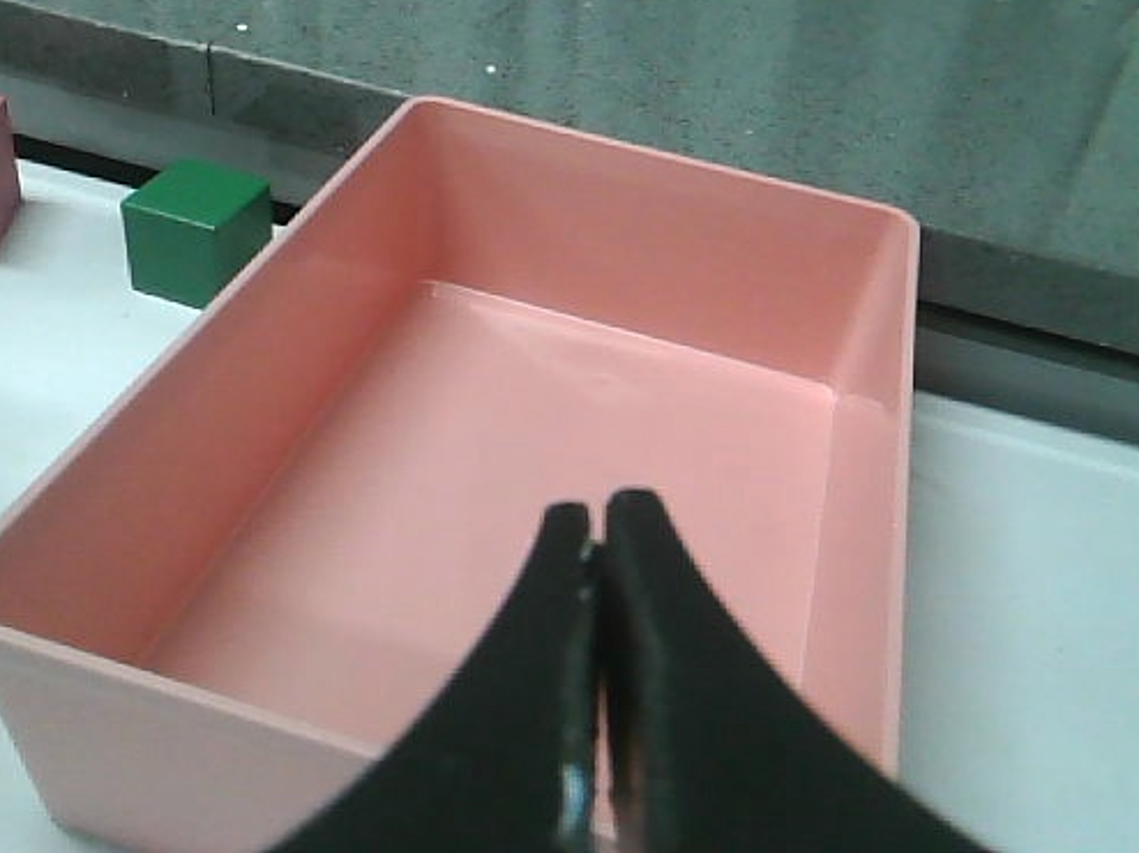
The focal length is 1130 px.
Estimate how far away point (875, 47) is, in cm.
68.9
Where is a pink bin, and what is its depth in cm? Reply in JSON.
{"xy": [513, 316], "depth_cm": 56.4}
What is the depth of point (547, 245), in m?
0.552
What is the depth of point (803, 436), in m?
0.521
